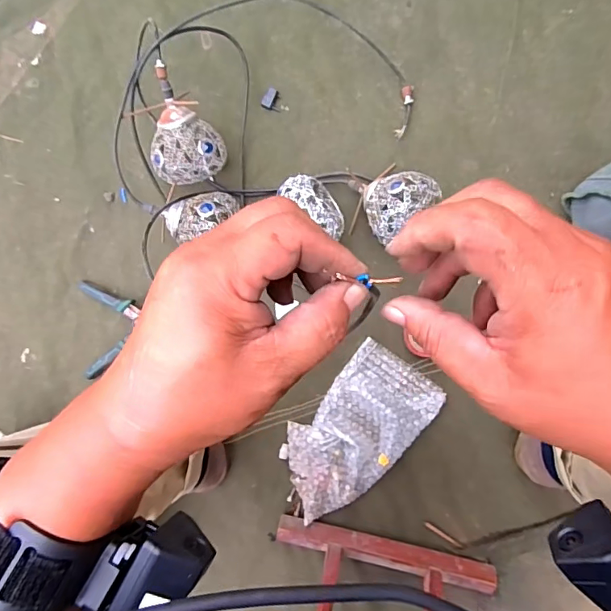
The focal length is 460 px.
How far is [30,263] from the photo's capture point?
0.745 meters

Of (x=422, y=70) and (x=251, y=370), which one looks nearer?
(x=251, y=370)

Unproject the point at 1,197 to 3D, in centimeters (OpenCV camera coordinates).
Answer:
(-49.3, -17.4, 75.0)

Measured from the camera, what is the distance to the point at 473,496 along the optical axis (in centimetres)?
66.1

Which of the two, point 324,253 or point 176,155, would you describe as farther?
point 176,155

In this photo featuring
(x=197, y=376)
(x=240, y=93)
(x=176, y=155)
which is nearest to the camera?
(x=197, y=376)

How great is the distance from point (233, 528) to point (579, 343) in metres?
0.670

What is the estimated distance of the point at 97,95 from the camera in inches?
28.94

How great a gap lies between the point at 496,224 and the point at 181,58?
2.277 feet

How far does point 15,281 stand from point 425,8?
76.2 cm

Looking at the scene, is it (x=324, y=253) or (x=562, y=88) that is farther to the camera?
(x=562, y=88)

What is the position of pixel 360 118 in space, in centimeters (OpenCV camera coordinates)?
(8.2, -27.8, 68.9)

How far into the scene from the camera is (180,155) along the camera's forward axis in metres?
0.618

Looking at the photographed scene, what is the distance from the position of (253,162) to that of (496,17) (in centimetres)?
40.4

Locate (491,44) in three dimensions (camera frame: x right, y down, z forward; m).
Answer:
(0.266, -0.374, 0.664)

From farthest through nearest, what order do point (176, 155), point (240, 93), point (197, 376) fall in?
point (240, 93)
point (176, 155)
point (197, 376)

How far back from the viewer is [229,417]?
7.65 inches

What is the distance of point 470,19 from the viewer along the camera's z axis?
2.186ft

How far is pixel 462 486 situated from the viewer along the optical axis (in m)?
0.670

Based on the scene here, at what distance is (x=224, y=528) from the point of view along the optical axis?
0.713m

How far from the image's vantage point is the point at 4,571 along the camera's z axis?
186 millimetres

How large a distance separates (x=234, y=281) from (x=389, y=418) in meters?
0.530

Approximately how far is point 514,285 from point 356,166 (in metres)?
0.556
